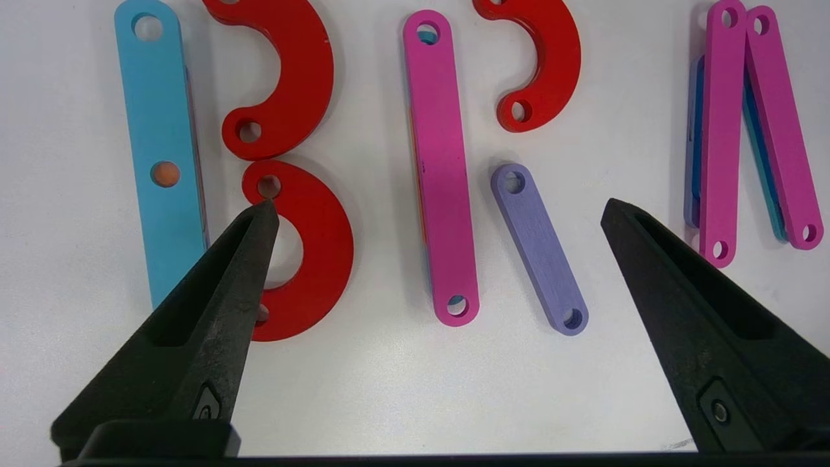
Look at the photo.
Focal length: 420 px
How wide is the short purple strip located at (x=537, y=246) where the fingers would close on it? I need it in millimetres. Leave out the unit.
20

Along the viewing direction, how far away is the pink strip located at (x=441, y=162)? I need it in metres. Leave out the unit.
0.177

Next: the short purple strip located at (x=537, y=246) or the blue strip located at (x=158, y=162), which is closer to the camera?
blue strip

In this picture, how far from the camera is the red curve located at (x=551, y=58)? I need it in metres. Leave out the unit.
0.186

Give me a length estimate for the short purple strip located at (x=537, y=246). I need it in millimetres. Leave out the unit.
88

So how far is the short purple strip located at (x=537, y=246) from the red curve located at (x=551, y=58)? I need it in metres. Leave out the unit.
0.084

